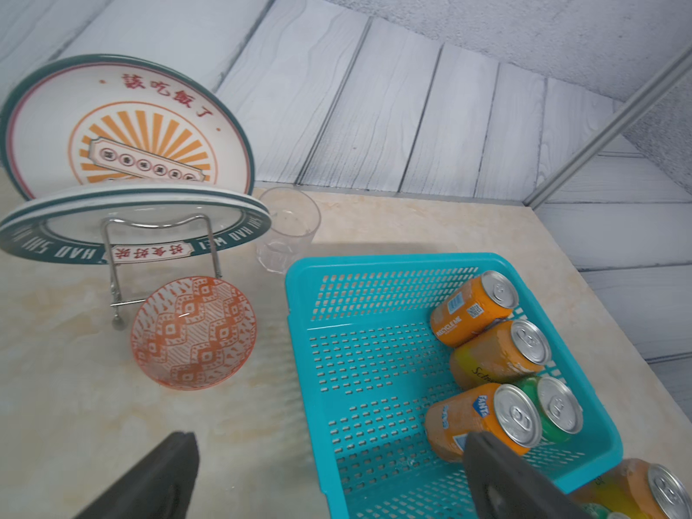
[INFO] fingertip-to-green can at column 559, row 409 lateral offset (m; count right as positive): 0.246
[INFO] approach-axis distance from the fingertips to the orange can at column 483, row 301 (m): 0.248
[INFO] gripper approach distance the green can at column 559, row 409 (m): 0.148
[INFO] the basket at column 371, row 357 lateral side vs the fingertips: right
[INFO] the orange can at column 483, row 301 left-right relation to gripper: right
[INFO] fingertip-to-orange patterned bowl at column 195, row 327 lateral offset (m; count right as positive): -0.146
